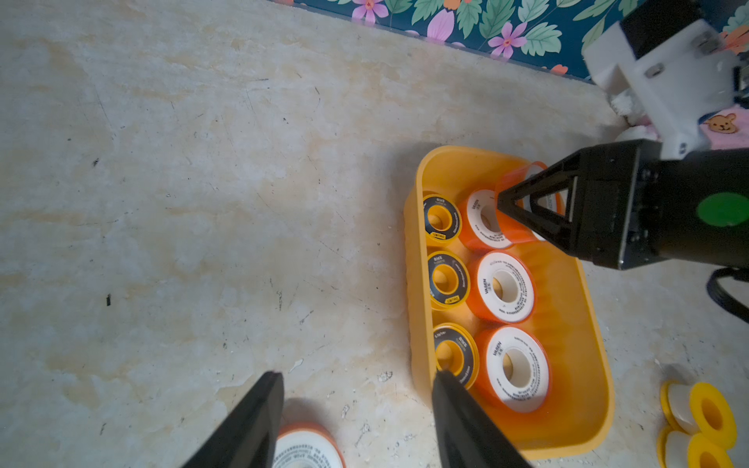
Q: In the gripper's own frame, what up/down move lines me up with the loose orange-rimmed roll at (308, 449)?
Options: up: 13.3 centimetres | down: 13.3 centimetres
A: down: 13.3 centimetres
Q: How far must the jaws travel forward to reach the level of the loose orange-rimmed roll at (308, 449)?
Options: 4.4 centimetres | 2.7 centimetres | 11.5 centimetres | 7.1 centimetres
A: 4.4 centimetres
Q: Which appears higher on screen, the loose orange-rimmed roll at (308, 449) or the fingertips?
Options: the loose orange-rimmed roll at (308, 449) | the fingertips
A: the fingertips
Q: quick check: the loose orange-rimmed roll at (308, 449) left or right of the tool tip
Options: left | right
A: left
